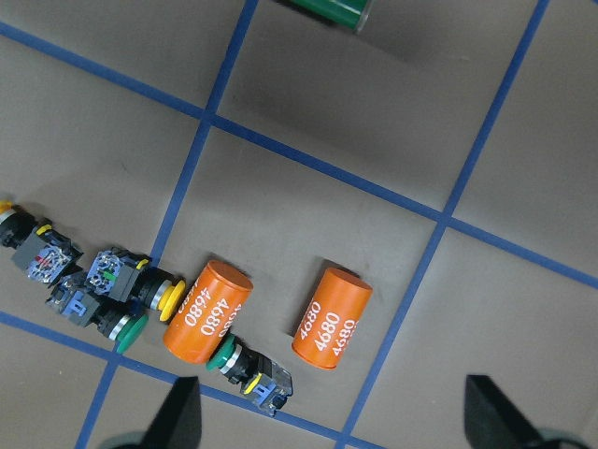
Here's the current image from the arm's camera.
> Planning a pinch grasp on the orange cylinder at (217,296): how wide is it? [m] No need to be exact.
It measures about 0.04m.
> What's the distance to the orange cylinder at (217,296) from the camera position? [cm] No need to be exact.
Around 36cm.
